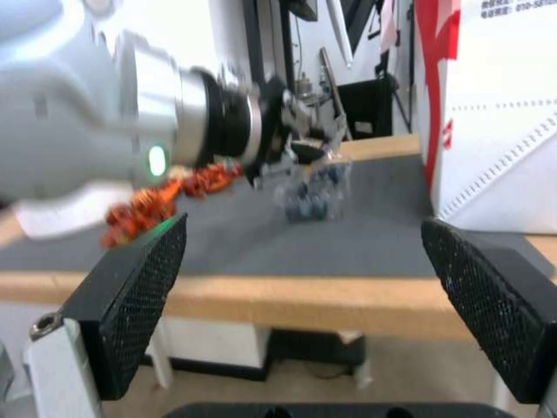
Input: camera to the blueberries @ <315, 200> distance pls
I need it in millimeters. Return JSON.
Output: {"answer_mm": 372}
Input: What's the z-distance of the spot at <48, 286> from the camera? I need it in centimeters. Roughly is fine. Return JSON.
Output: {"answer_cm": 35}
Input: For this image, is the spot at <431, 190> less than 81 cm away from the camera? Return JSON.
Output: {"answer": true}
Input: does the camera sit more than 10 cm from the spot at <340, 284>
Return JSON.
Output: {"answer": true}
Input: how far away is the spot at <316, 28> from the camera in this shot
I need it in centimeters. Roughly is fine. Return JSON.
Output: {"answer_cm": 258}
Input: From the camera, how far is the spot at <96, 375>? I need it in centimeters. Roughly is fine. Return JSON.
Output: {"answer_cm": 7}
